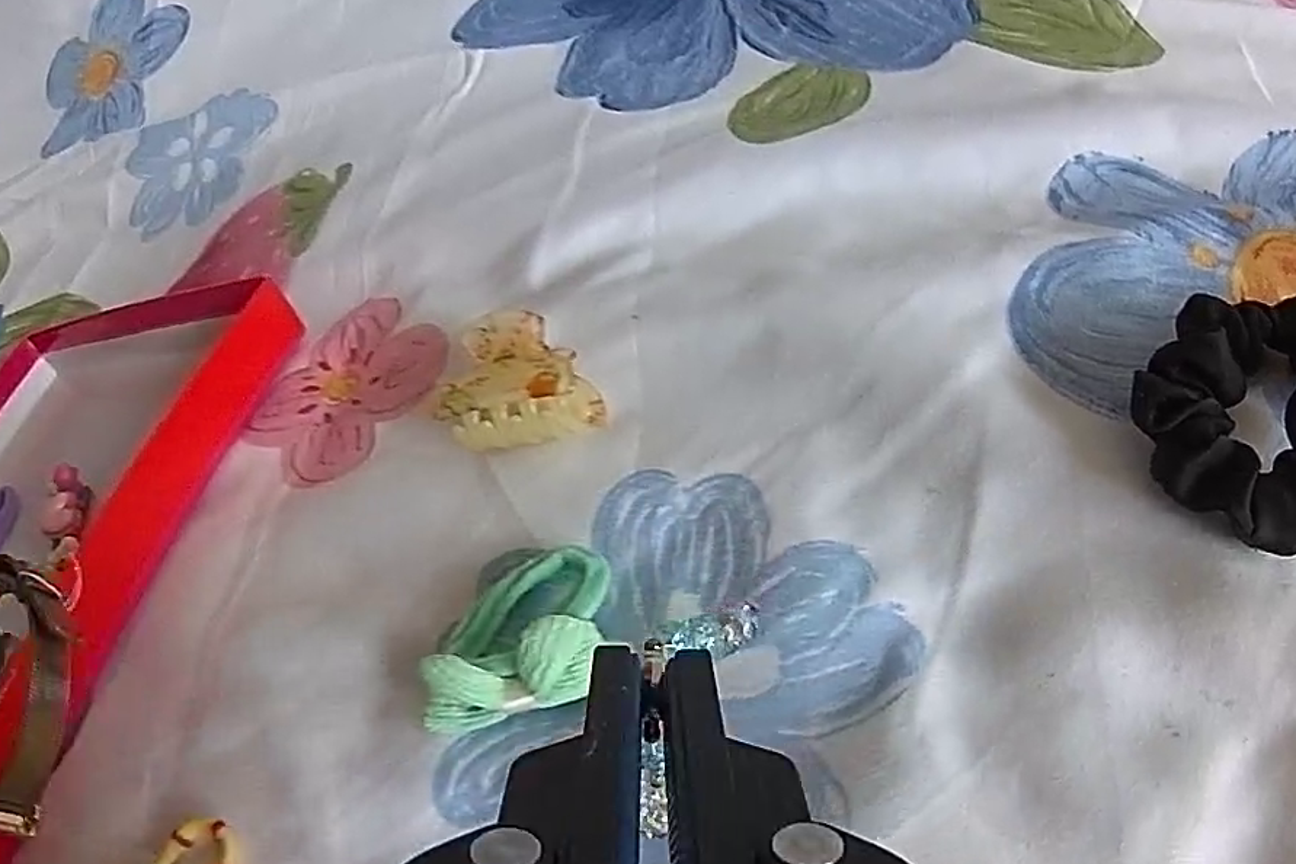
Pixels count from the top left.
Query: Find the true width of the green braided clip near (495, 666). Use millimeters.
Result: 40
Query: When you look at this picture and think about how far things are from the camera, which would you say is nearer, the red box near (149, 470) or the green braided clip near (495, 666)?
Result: green braided clip
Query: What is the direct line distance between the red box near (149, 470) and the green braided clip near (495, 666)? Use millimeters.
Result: 144
